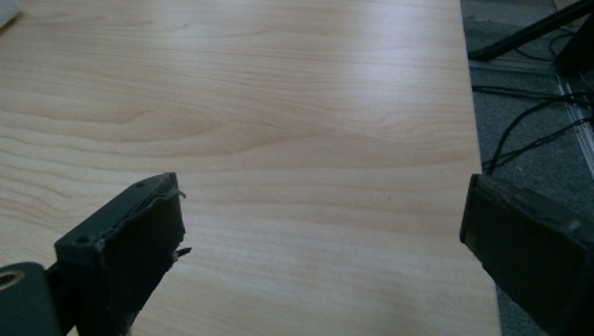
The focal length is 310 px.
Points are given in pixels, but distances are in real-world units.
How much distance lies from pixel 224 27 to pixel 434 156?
0.186 meters

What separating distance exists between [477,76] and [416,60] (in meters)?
1.088

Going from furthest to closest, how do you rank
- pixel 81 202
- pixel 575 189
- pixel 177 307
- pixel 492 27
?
1. pixel 492 27
2. pixel 575 189
3. pixel 81 202
4. pixel 177 307

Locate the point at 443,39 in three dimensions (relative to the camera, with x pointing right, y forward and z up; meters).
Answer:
(0.107, 0.219, 0.094)

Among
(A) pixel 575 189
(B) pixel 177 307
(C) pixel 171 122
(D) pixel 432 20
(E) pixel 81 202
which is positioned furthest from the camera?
(A) pixel 575 189

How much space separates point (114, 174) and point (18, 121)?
8.8 centimetres

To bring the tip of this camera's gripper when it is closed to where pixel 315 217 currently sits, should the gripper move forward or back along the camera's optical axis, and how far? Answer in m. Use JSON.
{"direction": "forward", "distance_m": 0.033}

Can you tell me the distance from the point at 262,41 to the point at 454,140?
0.494 ft

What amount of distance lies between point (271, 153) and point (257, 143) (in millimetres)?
11

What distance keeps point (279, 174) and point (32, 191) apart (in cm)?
13.2

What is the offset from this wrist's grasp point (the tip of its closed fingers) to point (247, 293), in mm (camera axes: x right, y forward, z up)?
(-29, 15, -44)

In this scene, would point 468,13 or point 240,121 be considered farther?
point 468,13

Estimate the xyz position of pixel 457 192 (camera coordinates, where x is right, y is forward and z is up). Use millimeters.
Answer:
(80, 150, -12)

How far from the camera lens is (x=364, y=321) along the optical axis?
11.9cm

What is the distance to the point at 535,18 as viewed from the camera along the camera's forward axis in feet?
4.117

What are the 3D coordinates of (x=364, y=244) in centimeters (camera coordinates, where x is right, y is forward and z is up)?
(3.1, 13.7, -3.4)

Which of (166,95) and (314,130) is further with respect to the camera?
(166,95)

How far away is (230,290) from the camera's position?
0.128m

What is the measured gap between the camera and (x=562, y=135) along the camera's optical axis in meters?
0.932

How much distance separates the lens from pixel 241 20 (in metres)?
0.245

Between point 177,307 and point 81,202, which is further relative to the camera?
point 81,202

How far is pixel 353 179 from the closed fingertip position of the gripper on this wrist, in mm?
48

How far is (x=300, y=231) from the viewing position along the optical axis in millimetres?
142

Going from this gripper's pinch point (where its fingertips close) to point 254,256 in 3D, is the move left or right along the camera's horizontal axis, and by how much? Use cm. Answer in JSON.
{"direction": "left", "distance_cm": 2.8}

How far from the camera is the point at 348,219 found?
0.144 meters

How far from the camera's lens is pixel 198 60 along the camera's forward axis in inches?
8.57

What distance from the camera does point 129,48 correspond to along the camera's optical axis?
0.231 m
